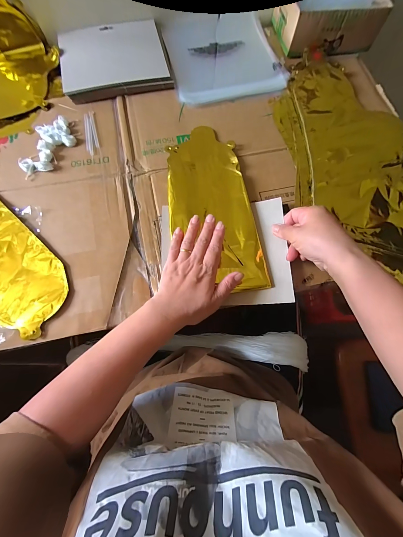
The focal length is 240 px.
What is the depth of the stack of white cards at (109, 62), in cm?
45.6
